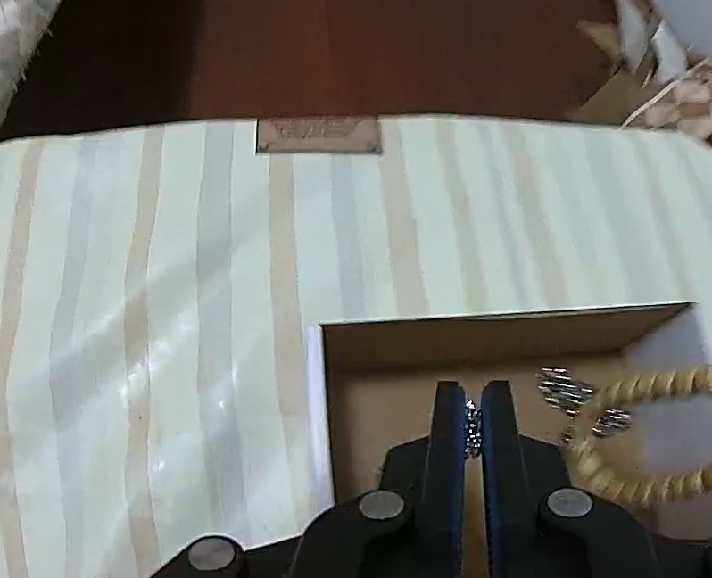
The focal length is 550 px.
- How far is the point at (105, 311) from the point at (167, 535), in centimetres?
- Approximately 11.3 cm.
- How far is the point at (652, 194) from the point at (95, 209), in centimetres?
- Approximately 34.8 cm.
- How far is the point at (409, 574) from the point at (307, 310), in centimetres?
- Approximately 20.5 cm.
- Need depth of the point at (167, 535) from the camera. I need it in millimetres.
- I'd estimate 226 mm.
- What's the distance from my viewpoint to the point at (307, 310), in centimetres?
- Depth: 27.3 cm.
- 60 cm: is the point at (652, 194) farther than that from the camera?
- No.
